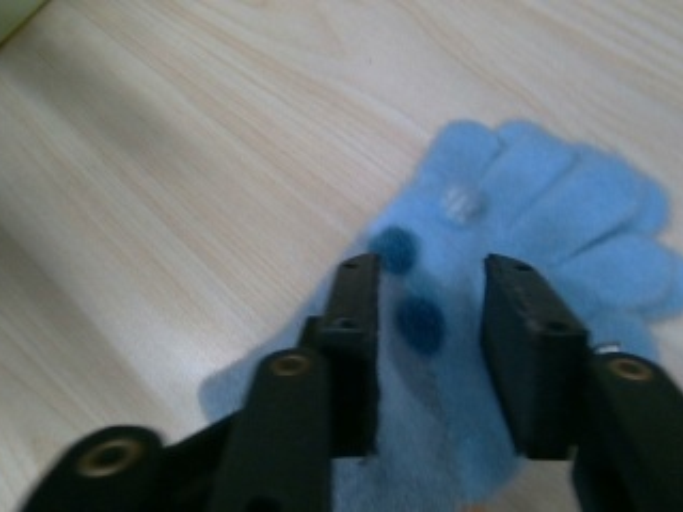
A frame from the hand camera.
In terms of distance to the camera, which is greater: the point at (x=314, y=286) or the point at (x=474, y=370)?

the point at (x=314, y=286)

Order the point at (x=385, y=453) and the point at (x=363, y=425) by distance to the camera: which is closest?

the point at (x=363, y=425)

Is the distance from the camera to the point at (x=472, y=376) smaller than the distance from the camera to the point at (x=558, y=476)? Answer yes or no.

yes

